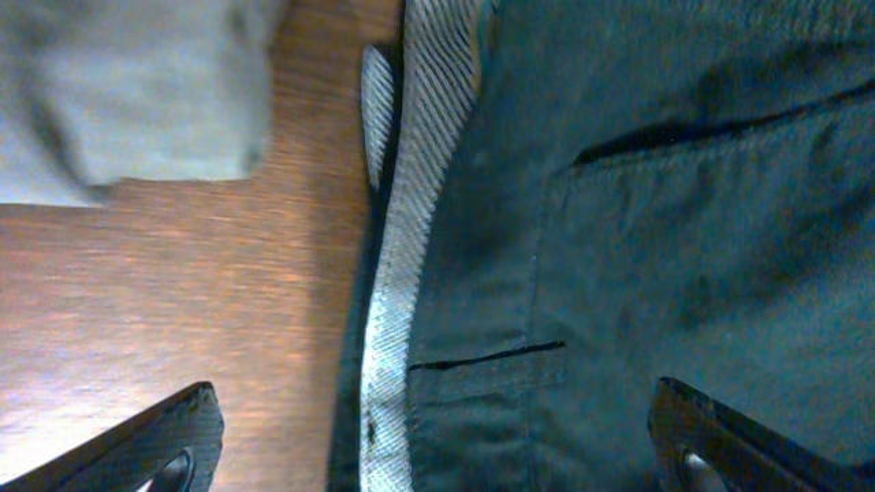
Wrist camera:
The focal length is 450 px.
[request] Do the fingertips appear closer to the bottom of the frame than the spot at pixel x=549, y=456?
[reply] No
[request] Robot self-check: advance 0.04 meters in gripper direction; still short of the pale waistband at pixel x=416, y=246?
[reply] Yes
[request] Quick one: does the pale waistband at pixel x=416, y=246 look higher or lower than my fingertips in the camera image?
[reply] Higher
